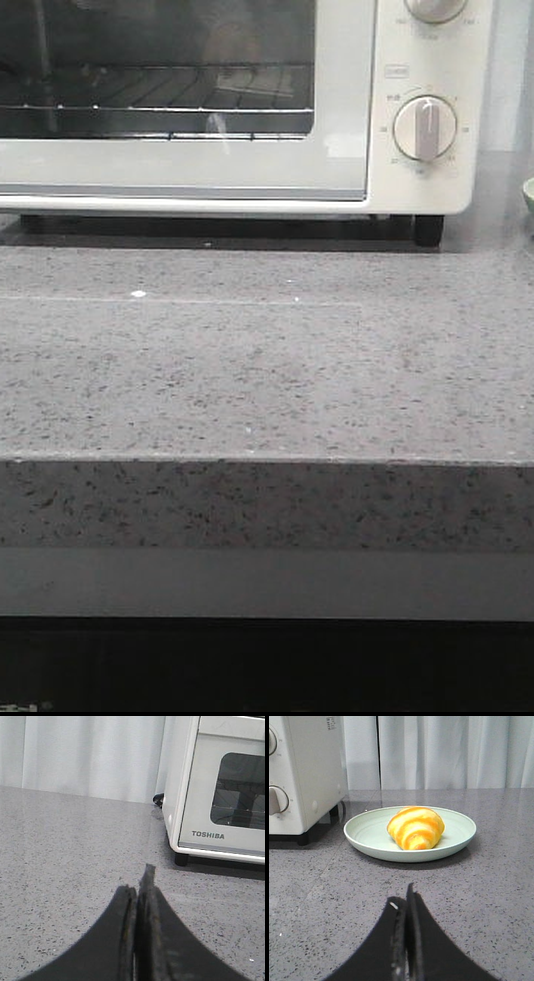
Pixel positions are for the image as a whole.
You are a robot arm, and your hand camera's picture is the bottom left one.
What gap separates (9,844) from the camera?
44.3 cm

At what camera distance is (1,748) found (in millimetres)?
726

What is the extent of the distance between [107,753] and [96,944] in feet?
2.28

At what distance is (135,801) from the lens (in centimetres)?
77.3

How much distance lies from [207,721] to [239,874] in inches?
7.87

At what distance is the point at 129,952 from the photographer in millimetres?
85

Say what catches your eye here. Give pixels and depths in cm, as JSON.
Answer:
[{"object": "white curtain", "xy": [62, 739], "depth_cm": 71.8}]

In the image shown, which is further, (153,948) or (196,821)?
(196,821)

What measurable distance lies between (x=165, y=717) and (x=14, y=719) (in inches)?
12.88

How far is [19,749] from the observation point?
72.7cm

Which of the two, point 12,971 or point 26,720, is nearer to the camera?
point 12,971

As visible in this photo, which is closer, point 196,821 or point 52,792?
point 196,821

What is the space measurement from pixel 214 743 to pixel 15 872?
0.870 feet

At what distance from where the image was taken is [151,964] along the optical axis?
0.08 meters

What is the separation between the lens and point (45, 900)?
0.32m

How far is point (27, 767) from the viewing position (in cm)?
74.3

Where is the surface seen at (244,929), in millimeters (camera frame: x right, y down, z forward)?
(106, 76, 307)

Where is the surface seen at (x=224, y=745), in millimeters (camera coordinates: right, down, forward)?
(104, -116, 359)
